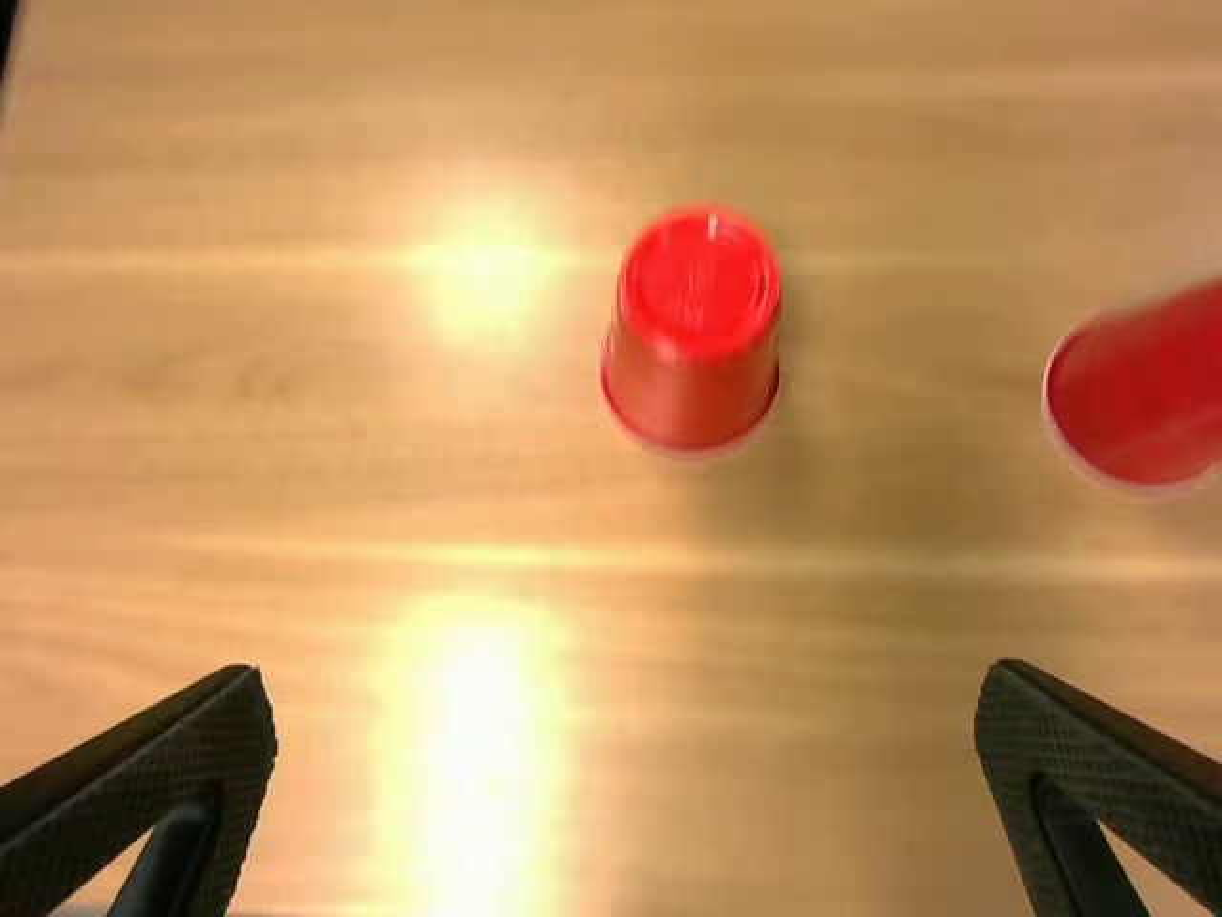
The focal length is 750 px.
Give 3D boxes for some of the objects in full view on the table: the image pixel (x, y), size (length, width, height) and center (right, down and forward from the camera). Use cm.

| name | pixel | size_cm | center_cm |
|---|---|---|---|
| red plastic cup | [690, 362] | [7.6, 7.4, 11.2] | [3.3, -4.6, 33.8] |

